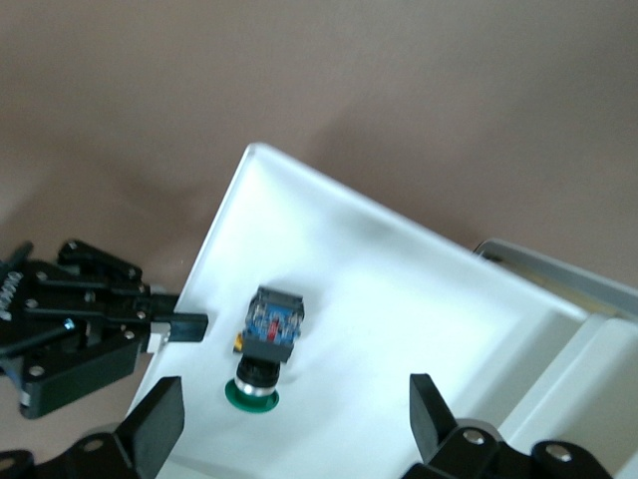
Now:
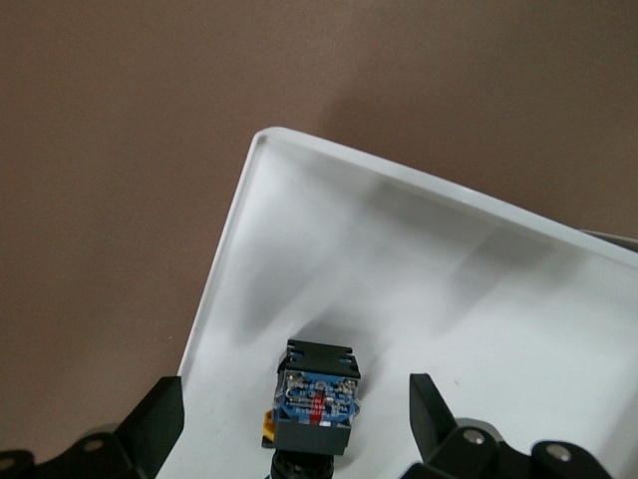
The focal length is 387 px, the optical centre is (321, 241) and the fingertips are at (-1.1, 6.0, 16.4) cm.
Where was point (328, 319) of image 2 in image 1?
[289, 277]
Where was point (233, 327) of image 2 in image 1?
[219, 274]
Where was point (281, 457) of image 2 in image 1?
[245, 361]
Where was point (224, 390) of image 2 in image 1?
[209, 313]
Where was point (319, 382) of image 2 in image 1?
[276, 313]
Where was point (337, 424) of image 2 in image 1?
[285, 342]
